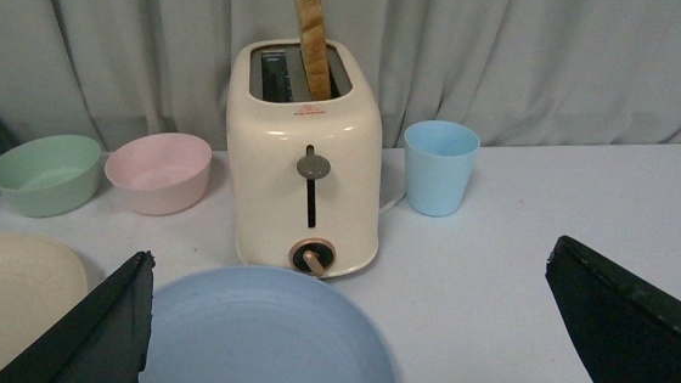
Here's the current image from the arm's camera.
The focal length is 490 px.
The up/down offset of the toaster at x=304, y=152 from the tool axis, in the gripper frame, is 4.6 inches down.
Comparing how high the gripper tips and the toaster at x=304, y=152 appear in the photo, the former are lower.
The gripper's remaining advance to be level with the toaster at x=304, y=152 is 9.2 inches.
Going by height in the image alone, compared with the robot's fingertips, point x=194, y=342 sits lower.
